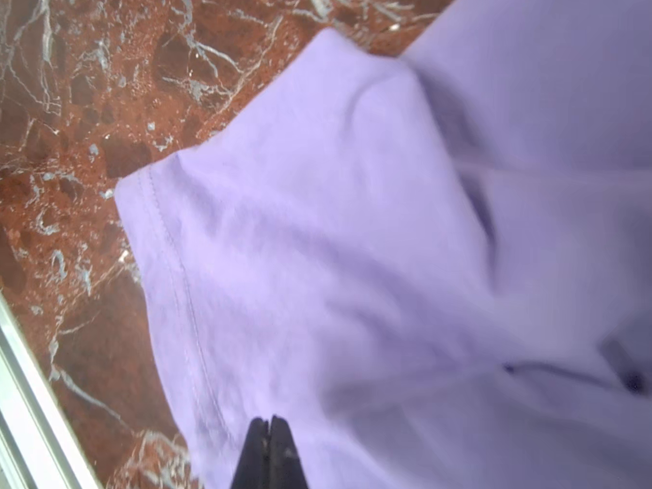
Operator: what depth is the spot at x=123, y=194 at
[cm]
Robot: 14 cm
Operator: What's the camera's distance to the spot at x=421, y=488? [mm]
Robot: 124 mm
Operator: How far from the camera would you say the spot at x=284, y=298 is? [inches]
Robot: 5 in
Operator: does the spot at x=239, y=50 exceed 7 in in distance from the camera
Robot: no
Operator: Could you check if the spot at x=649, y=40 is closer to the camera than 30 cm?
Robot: yes
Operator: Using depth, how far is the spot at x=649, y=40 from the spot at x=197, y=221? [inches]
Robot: 6 in
